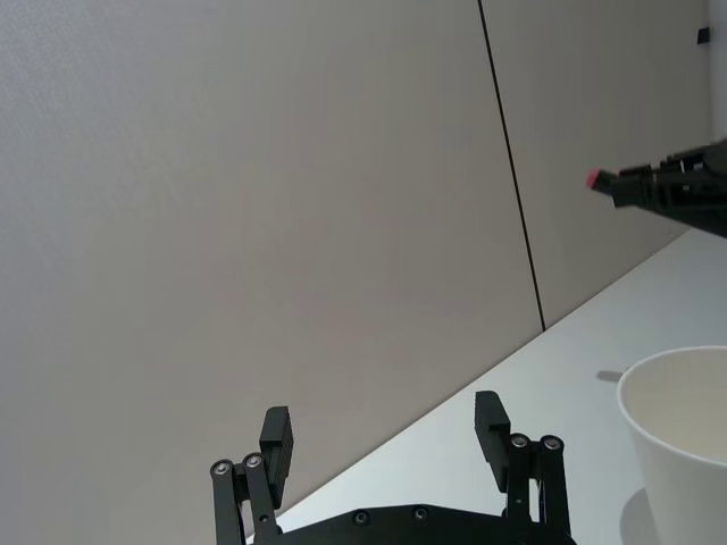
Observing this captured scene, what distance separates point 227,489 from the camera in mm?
141

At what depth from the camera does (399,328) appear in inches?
16.46

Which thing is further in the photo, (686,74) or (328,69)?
(686,74)

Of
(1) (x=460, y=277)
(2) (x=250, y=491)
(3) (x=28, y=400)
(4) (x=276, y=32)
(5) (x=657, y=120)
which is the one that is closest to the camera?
(2) (x=250, y=491)

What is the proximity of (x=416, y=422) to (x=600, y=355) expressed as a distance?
19.8 centimetres

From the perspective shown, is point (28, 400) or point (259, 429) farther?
point (259, 429)

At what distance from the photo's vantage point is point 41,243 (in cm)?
27.5

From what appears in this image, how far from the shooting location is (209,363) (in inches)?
13.14

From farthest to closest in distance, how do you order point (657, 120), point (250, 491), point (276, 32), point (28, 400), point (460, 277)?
point (657, 120) > point (460, 277) > point (276, 32) > point (28, 400) > point (250, 491)

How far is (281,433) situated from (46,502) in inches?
9.43

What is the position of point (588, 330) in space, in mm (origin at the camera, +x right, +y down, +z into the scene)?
(248, 73, 494)

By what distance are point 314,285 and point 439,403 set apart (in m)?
0.190

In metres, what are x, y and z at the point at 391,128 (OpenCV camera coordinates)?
(0.023, -0.120, 0.392)

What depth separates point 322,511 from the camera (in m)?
0.362

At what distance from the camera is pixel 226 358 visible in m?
0.340

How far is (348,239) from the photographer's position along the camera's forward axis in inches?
15.03

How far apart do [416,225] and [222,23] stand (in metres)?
0.225

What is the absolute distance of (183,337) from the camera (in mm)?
323

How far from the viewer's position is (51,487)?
289mm

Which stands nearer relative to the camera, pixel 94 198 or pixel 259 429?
pixel 94 198

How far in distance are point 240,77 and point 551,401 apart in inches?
14.97

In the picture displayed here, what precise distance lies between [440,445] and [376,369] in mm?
87

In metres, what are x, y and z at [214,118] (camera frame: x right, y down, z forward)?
(-0.108, -0.105, 0.319)
